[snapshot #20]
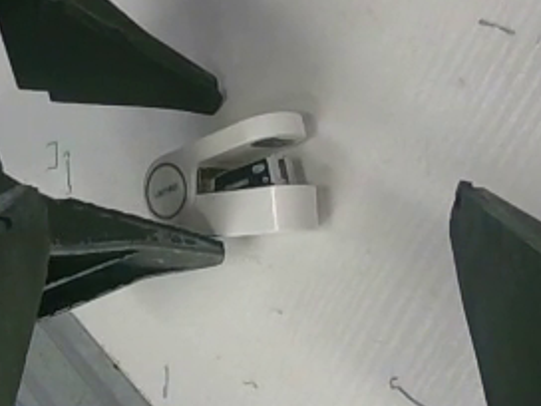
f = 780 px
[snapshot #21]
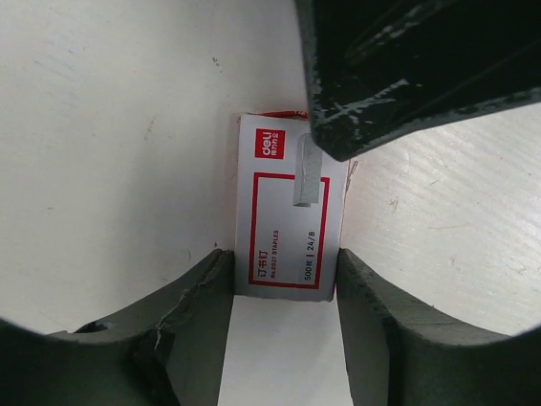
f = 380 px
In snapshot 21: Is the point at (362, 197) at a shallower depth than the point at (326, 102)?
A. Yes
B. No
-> B
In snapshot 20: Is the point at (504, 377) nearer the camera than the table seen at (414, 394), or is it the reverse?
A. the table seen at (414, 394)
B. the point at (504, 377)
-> B
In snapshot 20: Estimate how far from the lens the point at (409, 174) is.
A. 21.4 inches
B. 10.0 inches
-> B
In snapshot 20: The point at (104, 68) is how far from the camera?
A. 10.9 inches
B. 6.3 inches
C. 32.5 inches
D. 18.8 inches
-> A
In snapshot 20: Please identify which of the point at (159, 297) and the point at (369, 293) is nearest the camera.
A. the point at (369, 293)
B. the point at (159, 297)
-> A
